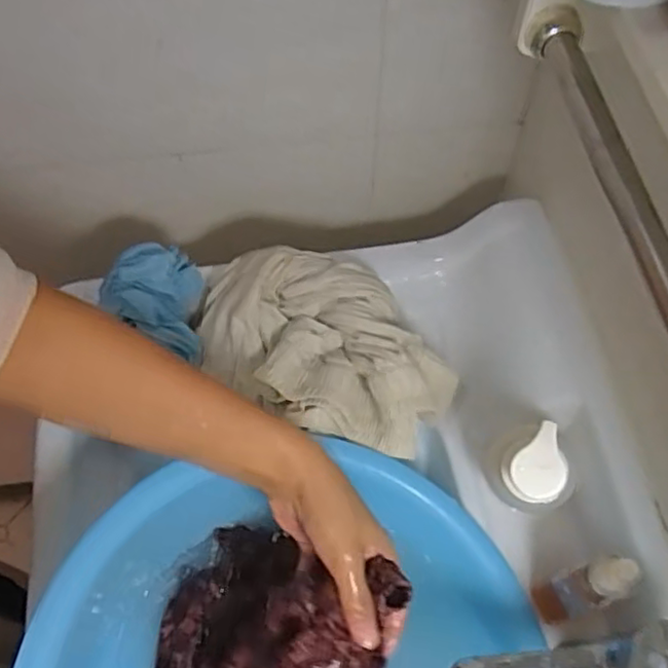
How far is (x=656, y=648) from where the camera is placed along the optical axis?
1.244 ft

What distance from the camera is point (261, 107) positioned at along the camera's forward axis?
643 millimetres

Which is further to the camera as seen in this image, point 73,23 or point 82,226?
point 82,226

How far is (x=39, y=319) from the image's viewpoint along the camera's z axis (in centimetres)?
38.6

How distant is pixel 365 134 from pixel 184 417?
1.241ft

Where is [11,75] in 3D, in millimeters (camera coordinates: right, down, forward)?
(-283, -226, 597)

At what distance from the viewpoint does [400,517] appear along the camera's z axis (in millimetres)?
562

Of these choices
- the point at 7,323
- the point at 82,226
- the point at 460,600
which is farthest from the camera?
the point at 82,226

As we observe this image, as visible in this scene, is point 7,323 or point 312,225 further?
point 312,225

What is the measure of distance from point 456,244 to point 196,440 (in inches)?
14.04

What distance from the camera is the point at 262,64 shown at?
60.4 cm

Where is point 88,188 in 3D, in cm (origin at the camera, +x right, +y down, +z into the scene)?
(-25.4, -15.0, 70.4)

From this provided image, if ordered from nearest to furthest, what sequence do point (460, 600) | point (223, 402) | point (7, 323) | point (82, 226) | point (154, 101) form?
point (7, 323), point (223, 402), point (460, 600), point (154, 101), point (82, 226)

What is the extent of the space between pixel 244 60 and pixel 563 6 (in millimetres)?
294

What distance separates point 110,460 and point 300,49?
389 millimetres

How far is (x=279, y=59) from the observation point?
1.969ft

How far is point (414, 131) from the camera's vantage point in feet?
2.208

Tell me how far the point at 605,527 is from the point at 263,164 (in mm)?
468

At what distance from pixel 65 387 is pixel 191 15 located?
339 mm

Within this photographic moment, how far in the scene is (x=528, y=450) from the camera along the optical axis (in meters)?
0.433

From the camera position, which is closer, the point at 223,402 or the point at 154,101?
the point at 223,402

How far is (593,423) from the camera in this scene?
55.0cm

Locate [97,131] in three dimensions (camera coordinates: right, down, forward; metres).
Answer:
(-0.228, -0.194, 0.654)
